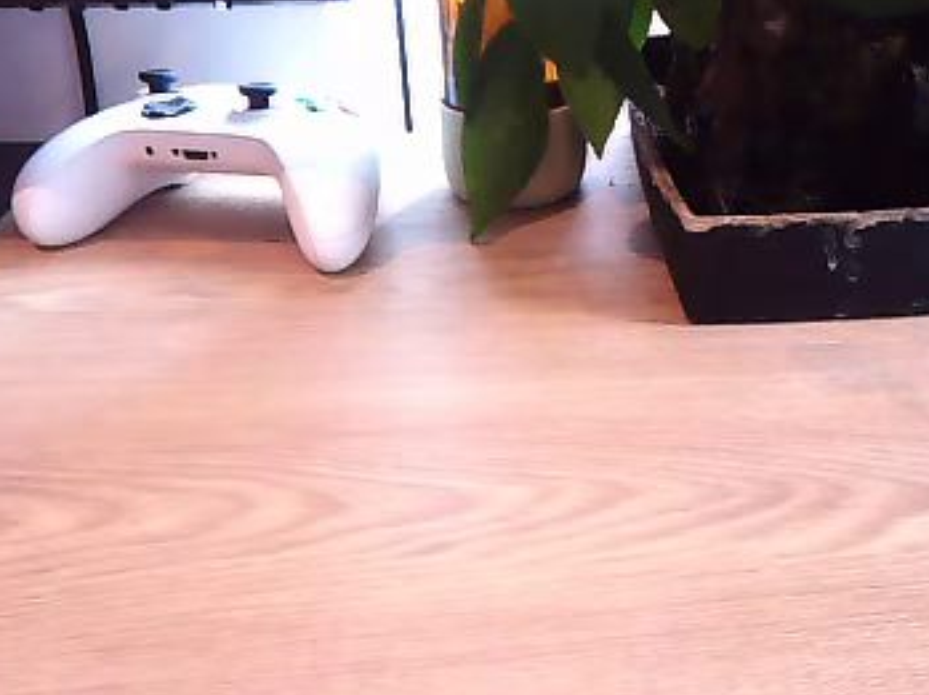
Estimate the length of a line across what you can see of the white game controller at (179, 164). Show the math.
True span ≈ 15.1 cm
Edges: (34, 152), (379, 182)
Span in the image = √((379 − 34)² + (182 − 152)²) = 346 px
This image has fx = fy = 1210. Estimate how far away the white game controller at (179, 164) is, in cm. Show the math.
Distance = focal length × true span / span in the image = 1210 × 15.1 / 346 = 52.8 cm
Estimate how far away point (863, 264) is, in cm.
42.6
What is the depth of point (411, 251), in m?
0.505
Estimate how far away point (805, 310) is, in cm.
44.0
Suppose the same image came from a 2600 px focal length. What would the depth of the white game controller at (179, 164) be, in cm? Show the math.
Distance = focal length × true span / span in the image = 2600 × 15.1 / 346 = 113.5 cm
